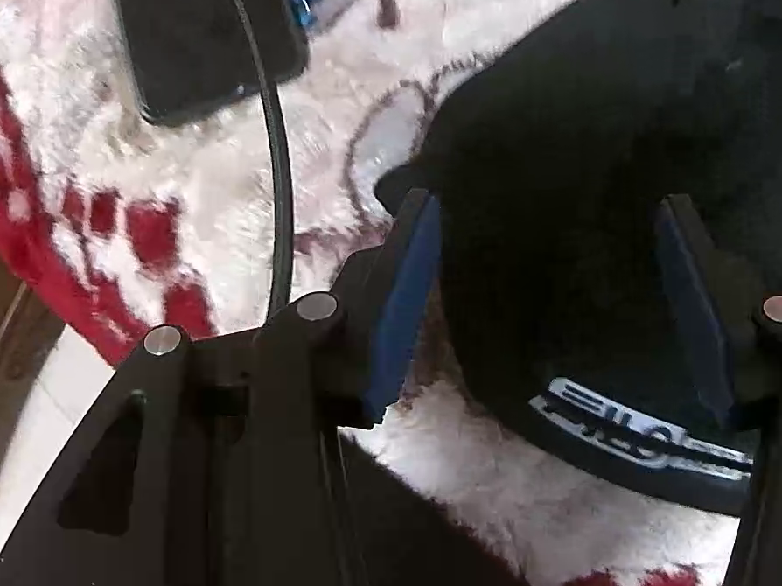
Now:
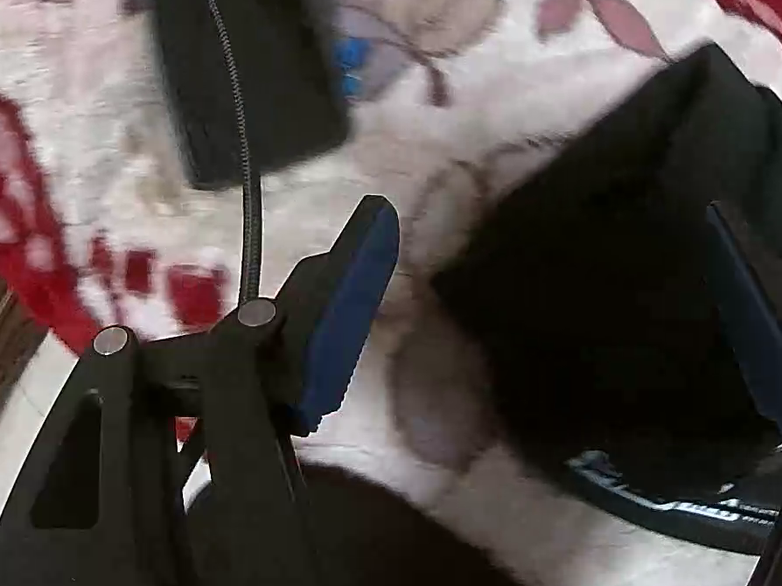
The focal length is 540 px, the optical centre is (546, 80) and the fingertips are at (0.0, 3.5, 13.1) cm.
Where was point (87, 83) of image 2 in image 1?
[58, 37]
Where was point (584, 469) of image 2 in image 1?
[550, 412]
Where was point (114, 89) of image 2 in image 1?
[83, 41]
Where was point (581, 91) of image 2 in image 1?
[537, 9]
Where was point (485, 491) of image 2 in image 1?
[435, 433]
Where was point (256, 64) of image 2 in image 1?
[215, 5]
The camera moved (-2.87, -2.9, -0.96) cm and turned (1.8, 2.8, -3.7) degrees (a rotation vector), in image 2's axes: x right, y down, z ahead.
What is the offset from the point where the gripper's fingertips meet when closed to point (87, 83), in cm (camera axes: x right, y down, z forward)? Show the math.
Same point in image 1: (58, 37)
Lens distortion: too large to triangulate
Estimated depth ~ 16.4 cm
Right of the camera ~ -19.1 cm
Down from the camera ~ 0.1 cm
From the fingertips = (right, down, depth) - fingertips = (-19.1, 0.1, 16.4) - (0.0, 3.5, 13.1) = (-19.1, -3.4, 3.3) cm
Between the fingers? no
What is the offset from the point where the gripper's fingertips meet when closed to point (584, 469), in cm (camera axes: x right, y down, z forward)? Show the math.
Same point in image 1: (550, 412)
Lens distortion: too large to triangulate
Estimated depth ~ 13.7 cm
Right of the camera ~ 1.2 cm
Down from the camera ~ 12.2 cm
From the fingertips = (right, down, depth) - fingertips = (1.2, 12.2, 13.7) - (0.0, 3.5, 13.1) = (1.2, 8.7, 0.6) cm
Between the fingers? no
